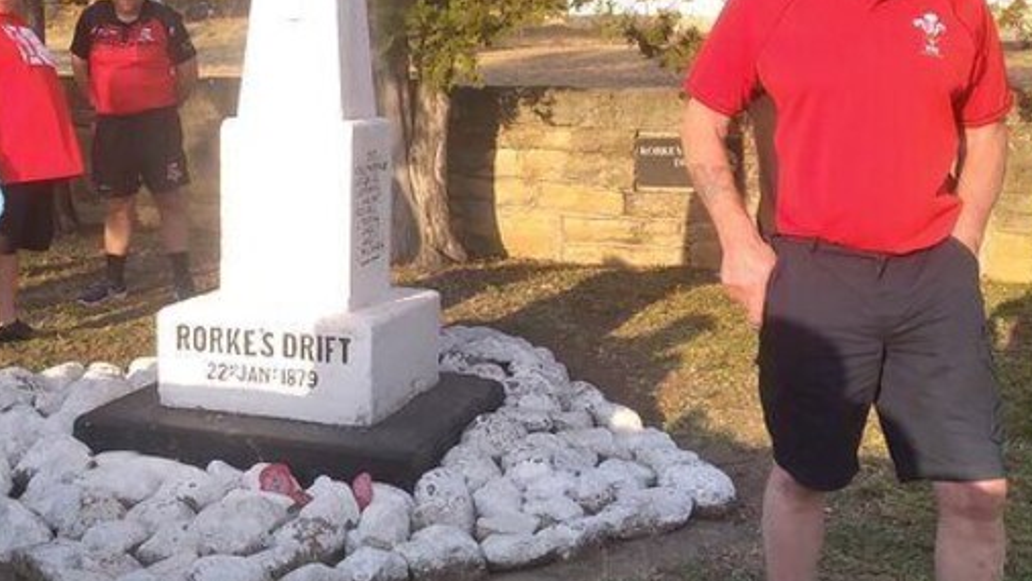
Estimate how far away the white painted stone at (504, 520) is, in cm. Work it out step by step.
Endpoints: (474, 526), (540, 519)
Physical size ≈ 18.9 cm
Size in the image = √((540 − 474)² + (526 − 519)²) = 66 px
Focal length ≈ 1400 px
Depth = focal length × physical size / size in the image = 1400 × 18.9 / 66 = 400.9 cm
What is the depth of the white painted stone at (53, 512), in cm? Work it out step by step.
Endpoints: (19, 501), (83, 501)
Physical size ≈ 18.6 cm
Size in the image = 83 − 19 = 64 px
Depth = focal length × physical size / size in the image = 1400 × 18.6 / 64 = 406.9 cm
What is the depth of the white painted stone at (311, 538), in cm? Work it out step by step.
Endpoints: (269, 542), (344, 542)
Physical size ≈ 20.4 cm
Size in the image = 344 − 269 = 75 px
Depth = focal length × physical size / size in the image = 1400 × 20.4 / 75 = 380.8 cm
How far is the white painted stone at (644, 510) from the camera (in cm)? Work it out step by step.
Endpoints: (595, 520), (692, 502)
Physical size ≈ 28.7 cm
Size in the image = √((692 − 595)² + (520 − 502)²) = 99 px
Depth = focal length × physical size / size in the image = 1400 × 28.7 / 99 = 405.9 cm
